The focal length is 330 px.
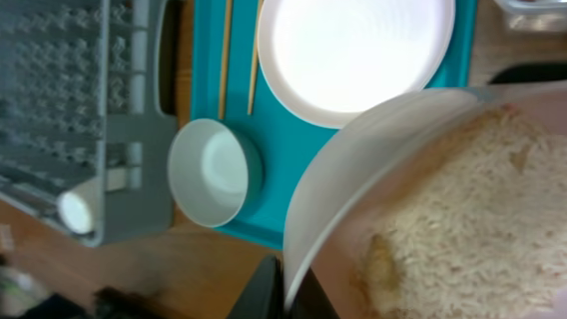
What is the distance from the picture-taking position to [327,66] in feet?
1.051

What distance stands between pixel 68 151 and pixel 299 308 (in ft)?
2.057

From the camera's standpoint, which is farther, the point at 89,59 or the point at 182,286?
the point at 89,59

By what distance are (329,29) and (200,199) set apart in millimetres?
246

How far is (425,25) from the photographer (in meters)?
0.266

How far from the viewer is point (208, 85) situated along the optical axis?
0.409m

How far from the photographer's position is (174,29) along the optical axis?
0.435 m

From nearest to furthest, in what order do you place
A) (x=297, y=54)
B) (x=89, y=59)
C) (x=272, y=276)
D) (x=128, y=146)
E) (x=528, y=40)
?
1. (x=272, y=276)
2. (x=528, y=40)
3. (x=297, y=54)
4. (x=128, y=146)
5. (x=89, y=59)

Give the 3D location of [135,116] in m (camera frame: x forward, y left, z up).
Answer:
(0.396, 0.182, 0.053)

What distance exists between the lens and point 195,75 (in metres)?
0.403

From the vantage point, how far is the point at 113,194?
39.1 centimetres

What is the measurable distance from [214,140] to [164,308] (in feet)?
0.945

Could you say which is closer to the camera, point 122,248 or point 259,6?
point 259,6

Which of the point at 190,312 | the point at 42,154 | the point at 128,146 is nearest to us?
the point at 128,146

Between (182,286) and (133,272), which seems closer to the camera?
(182,286)

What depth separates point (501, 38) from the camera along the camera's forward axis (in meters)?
0.252

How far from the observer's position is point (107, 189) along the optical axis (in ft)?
1.256

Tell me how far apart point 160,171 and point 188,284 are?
0.168 meters

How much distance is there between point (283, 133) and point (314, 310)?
0.990 ft

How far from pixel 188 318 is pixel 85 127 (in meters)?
0.346

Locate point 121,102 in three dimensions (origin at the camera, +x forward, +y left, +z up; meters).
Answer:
(0.382, 0.193, 0.068)

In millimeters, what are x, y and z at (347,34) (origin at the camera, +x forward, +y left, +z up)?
(307, -62, 119)

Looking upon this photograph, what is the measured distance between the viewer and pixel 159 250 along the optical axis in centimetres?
49.3
